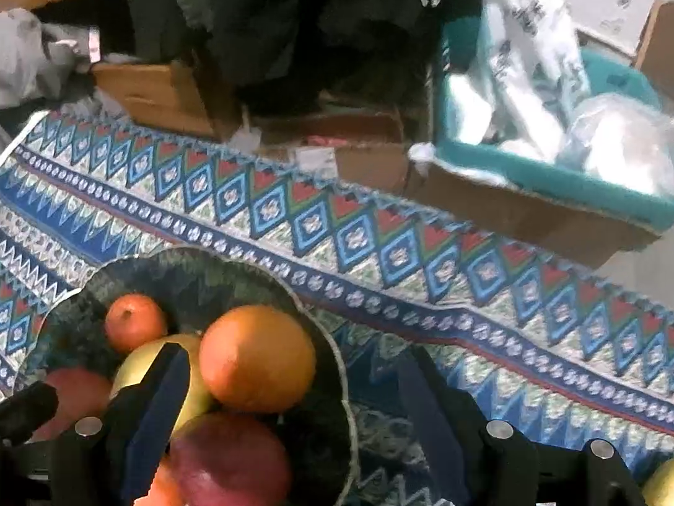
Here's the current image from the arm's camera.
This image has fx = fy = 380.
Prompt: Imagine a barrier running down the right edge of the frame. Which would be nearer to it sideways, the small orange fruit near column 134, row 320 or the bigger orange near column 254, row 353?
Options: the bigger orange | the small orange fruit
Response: the bigger orange

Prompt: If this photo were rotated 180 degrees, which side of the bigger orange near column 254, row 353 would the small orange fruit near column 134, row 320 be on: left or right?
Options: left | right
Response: right

